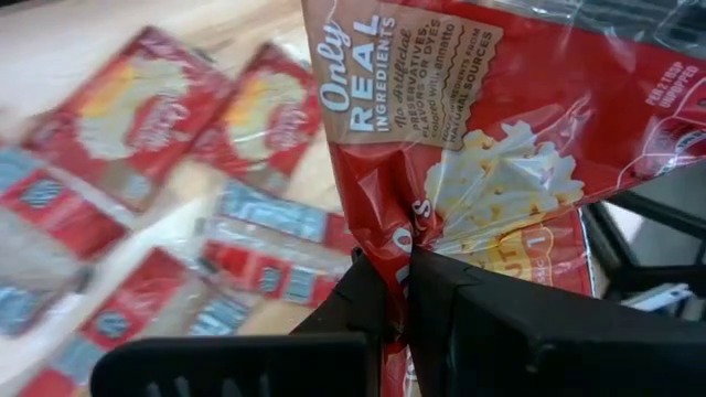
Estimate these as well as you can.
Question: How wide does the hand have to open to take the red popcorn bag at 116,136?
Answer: 12.0 cm

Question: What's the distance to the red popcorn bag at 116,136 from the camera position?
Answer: 35.4 cm

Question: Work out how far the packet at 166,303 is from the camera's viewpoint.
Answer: 34.6 cm

